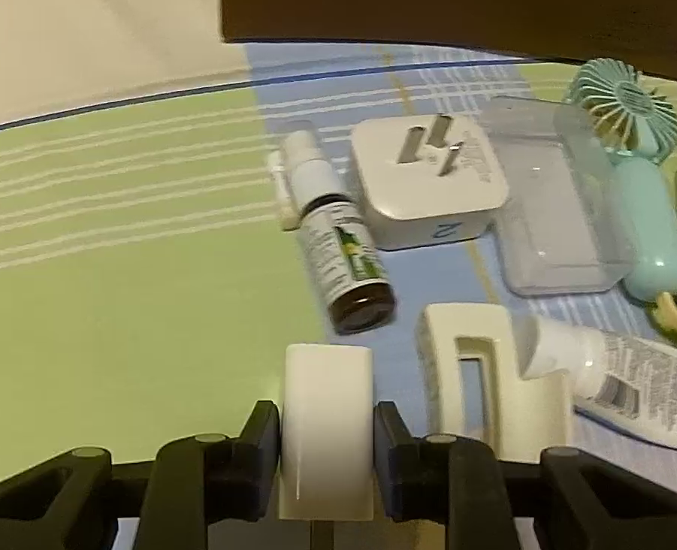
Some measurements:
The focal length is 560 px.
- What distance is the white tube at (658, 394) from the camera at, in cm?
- 20.0 cm
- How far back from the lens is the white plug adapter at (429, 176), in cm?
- 21.0 cm
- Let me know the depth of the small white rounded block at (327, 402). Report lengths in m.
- 0.143 m
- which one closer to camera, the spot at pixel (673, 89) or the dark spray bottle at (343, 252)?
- the dark spray bottle at (343, 252)
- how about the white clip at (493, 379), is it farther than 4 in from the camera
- yes
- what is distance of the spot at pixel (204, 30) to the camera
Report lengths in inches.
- 10.3 in
